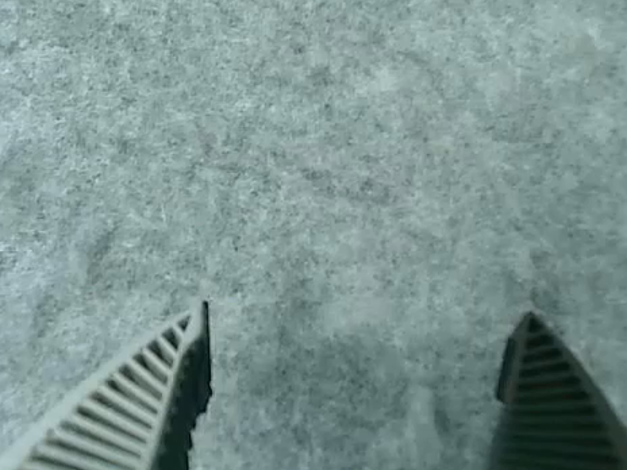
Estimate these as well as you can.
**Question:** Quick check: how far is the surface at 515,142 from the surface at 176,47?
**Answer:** about 9.6 cm

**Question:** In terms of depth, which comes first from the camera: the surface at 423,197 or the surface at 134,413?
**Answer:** the surface at 134,413

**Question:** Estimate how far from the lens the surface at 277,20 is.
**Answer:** about 17.3 cm

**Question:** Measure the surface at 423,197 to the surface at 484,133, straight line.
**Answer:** about 2.5 cm

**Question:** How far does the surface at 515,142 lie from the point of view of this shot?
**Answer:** about 16.3 cm

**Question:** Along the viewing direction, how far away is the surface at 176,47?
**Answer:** about 17.0 cm

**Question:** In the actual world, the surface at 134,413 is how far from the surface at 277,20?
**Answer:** about 12.0 cm

